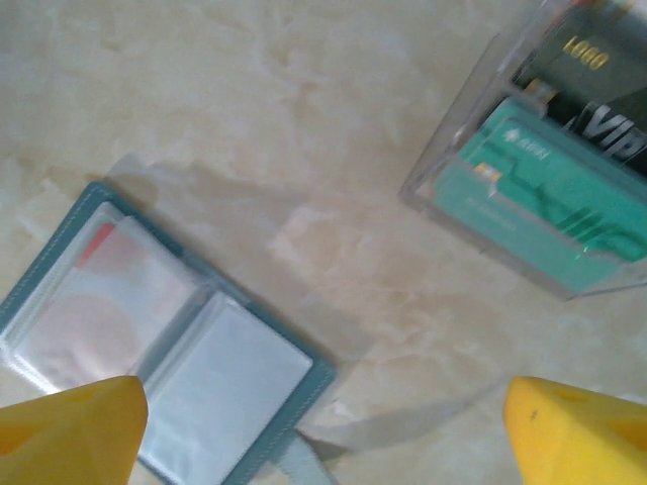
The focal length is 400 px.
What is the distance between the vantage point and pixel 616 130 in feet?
0.505

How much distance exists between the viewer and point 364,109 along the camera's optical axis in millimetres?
202

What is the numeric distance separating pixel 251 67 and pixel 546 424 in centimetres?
19.5

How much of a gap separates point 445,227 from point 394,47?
0.095 m

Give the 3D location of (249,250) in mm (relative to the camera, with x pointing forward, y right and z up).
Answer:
(206, -39, -2)

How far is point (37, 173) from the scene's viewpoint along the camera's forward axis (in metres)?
0.206

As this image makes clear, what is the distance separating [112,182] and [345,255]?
127mm

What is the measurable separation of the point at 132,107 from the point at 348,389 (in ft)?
0.606

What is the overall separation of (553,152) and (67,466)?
0.173m

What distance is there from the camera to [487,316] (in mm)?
207

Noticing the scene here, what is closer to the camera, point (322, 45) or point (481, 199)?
point (481, 199)

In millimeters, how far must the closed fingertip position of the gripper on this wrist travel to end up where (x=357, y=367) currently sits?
120

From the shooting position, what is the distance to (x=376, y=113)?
0.202 meters

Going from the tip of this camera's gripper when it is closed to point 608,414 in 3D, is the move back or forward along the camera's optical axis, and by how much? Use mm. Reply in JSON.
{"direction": "back", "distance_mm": 22}

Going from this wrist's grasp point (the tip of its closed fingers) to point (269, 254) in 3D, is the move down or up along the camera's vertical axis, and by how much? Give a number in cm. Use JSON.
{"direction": "up", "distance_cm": 3.2}

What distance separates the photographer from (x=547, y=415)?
0.254ft

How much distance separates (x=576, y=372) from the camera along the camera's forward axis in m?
0.207

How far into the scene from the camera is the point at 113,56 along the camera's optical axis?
0.202m

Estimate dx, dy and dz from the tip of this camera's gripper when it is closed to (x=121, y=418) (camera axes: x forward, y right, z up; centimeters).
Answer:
(-1.0, -4.3, -0.1)

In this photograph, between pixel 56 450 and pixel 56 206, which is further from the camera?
pixel 56 206

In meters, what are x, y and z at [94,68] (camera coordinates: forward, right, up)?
(0.203, -0.118, 0.092)

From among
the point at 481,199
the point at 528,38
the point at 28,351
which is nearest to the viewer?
the point at 528,38

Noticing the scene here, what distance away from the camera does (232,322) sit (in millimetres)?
200

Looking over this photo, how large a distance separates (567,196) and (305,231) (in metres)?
0.118

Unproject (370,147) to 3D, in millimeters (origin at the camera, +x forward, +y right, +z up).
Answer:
(203, 24, 51)

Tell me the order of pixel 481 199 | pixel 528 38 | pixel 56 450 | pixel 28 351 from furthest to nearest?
1. pixel 28 351
2. pixel 481 199
3. pixel 528 38
4. pixel 56 450
